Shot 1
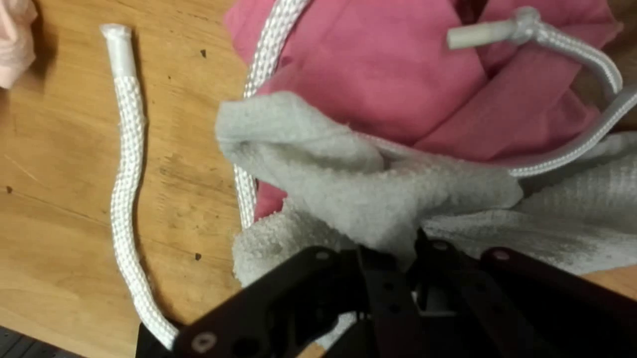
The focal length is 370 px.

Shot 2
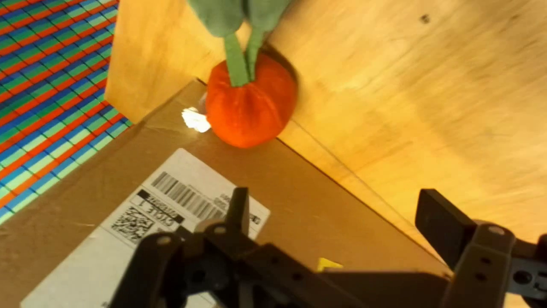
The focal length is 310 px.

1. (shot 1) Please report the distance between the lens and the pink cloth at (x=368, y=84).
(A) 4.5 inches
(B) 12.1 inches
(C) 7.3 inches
(C) 7.3 inches
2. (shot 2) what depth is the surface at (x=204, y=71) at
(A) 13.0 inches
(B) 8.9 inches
(A) 13.0 inches
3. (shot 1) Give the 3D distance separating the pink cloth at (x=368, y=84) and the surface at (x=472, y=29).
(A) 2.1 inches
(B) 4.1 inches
(A) 2.1 inches
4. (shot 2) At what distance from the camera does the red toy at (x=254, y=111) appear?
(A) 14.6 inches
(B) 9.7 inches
(B) 9.7 inches
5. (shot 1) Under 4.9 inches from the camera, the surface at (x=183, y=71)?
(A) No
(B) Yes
(A) No
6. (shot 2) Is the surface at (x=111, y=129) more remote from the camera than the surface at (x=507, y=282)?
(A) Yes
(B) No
(A) Yes
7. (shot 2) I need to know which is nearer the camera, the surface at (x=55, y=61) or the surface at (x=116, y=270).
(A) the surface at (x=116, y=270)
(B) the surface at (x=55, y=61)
(A) the surface at (x=116, y=270)
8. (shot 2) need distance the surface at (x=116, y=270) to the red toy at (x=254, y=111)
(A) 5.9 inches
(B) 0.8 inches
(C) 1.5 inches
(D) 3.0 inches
(A) 5.9 inches
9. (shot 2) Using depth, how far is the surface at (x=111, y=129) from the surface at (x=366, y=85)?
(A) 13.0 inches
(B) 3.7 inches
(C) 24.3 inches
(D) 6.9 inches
(C) 24.3 inches
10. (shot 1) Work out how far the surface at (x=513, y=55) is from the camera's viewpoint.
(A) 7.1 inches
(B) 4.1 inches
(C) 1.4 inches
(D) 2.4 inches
(A) 7.1 inches
